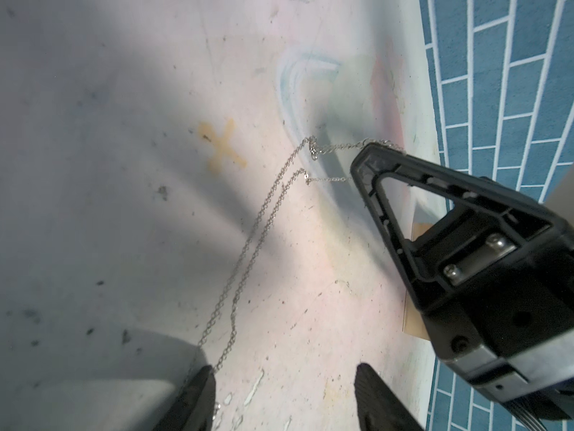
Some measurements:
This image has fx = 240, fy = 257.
Between the spot at pixel (274, 198) and the spot at pixel (353, 271), the one more in the foreground is the spot at pixel (274, 198).
From where the picture was taken, the spot at pixel (79, 189) is about 6.2 centimeters away.
The spot at pixel (79, 380) appears at a camera distance of 6.1 centimeters.
